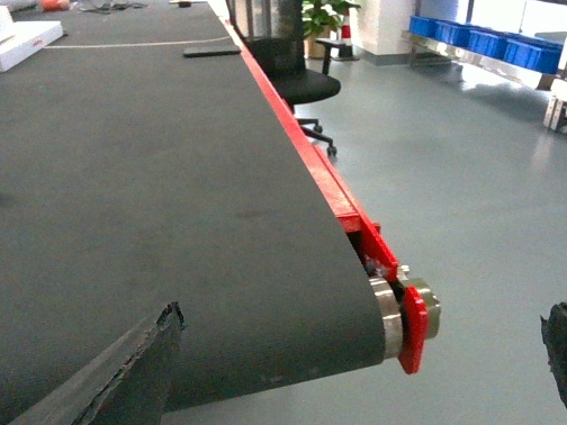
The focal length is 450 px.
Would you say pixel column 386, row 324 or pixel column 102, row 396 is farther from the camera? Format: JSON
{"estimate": "pixel column 386, row 324"}
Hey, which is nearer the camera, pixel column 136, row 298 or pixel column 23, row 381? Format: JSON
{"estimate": "pixel column 23, row 381"}
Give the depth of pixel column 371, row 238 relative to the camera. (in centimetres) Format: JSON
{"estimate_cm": 51.9}
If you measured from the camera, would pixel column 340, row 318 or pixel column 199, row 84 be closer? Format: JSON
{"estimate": "pixel column 340, row 318"}
